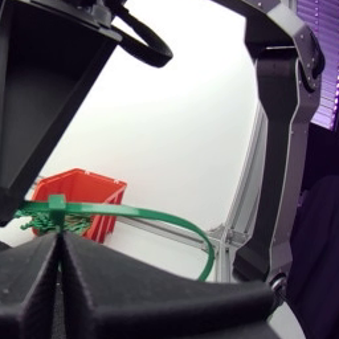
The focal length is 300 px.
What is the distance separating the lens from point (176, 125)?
0.799m

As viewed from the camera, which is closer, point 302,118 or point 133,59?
point 302,118

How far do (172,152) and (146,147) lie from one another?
0.074 metres

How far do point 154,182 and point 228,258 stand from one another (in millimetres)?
292

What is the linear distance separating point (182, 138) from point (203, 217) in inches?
8.65

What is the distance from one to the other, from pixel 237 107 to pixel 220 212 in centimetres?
27.4

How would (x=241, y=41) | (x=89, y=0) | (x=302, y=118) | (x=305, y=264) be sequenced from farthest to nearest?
1. (x=305, y=264)
2. (x=241, y=41)
3. (x=302, y=118)
4. (x=89, y=0)

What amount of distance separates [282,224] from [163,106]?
523 mm

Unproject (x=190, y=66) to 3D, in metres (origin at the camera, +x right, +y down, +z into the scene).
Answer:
(0.067, -0.267, 0.773)

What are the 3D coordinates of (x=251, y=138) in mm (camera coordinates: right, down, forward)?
(215, -74, 745)

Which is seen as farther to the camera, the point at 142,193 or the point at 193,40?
the point at 142,193

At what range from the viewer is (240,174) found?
31.06 inches

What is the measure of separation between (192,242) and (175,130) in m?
0.300

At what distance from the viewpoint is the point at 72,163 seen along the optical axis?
0.859m

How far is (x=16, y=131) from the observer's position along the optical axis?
0.085 metres

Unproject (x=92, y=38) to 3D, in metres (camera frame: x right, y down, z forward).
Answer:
(-0.027, -0.051, 0.105)

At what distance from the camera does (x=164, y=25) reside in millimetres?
766

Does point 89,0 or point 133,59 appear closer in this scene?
point 89,0

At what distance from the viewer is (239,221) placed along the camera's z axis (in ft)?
2.538

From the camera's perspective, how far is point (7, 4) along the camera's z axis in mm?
87

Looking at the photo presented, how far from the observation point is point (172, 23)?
76.2cm

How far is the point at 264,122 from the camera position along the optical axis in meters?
0.734

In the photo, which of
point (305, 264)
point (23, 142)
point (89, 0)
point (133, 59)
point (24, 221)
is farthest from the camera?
point (305, 264)
